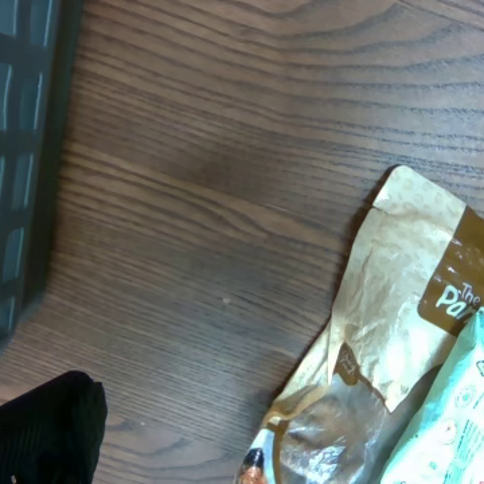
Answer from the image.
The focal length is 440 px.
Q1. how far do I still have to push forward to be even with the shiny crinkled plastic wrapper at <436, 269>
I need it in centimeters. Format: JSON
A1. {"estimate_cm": 12.1}

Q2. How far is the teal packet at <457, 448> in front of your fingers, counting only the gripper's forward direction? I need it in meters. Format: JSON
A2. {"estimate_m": 0.077}

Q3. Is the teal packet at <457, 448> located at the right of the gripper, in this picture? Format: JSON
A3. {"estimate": true}

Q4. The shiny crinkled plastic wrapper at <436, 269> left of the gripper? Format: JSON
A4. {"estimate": false}

